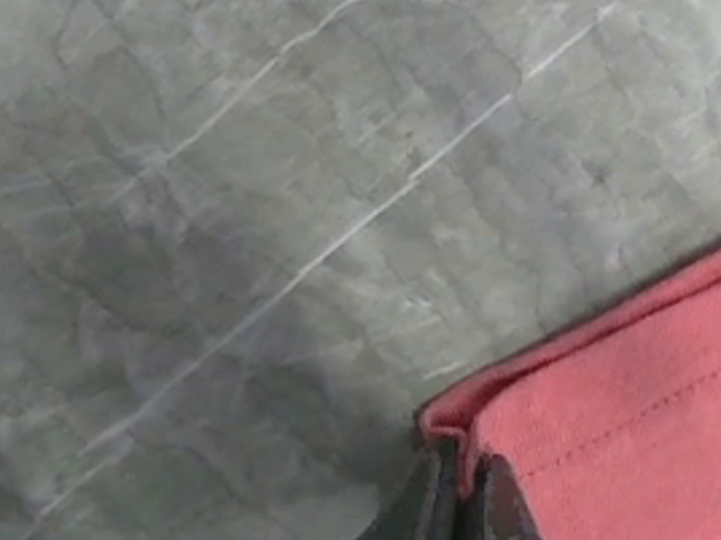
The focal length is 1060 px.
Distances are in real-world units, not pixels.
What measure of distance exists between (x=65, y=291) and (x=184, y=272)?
0.01 meters

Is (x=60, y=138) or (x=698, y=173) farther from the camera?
(x=698, y=173)

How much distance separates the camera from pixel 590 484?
16.2cm

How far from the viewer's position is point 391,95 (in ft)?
0.45

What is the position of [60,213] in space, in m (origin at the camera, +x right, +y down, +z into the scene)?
(-0.034, -0.006, 0.128)

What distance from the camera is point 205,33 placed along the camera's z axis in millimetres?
127

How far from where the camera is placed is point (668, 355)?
0.16m

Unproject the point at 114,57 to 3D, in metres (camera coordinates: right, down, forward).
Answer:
(-0.027, -0.024, 0.125)

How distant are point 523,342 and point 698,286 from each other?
30mm

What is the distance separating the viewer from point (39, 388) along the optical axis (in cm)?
13.3

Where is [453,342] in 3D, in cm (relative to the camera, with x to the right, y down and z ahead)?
(1.3, 1.0, 15.0)

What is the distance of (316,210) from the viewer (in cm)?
13.8

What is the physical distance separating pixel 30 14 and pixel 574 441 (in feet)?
0.31

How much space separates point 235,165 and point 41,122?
0.02 meters

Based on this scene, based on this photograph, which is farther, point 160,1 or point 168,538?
point 168,538

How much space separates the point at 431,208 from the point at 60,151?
46 millimetres

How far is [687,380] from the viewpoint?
16.3 cm

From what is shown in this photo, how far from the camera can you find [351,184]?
138mm

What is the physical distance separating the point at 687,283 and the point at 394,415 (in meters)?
0.05

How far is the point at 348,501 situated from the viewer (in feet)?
0.50
